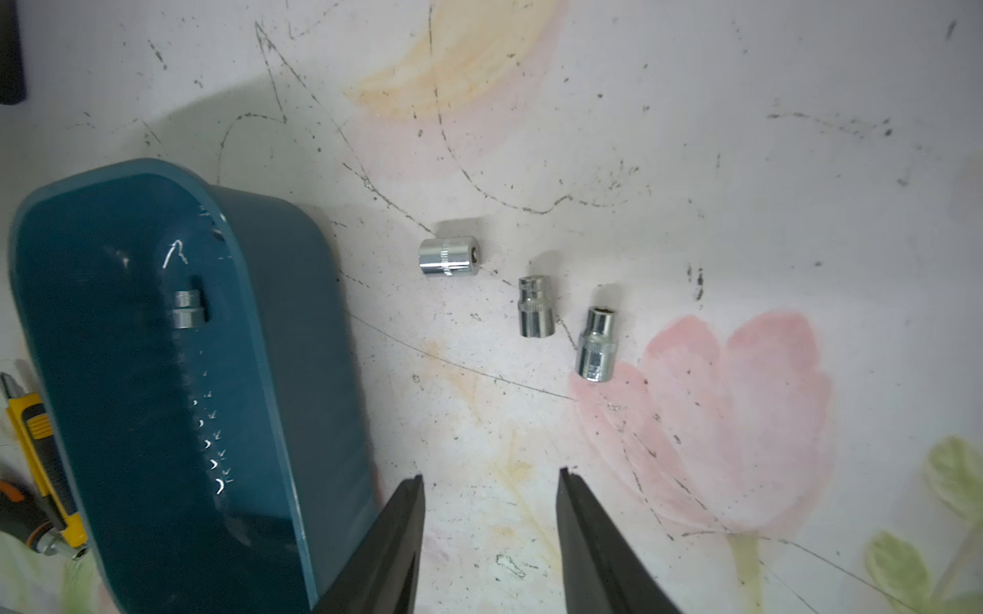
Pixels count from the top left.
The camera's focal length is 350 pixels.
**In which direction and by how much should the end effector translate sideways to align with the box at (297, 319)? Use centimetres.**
8.6 centimetres to the left.

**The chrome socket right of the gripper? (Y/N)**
N.

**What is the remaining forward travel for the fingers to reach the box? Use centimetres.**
7.2 centimetres.

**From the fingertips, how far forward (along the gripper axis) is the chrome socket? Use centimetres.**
13.9 centimetres.

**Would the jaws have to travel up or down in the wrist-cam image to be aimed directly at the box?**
Up.

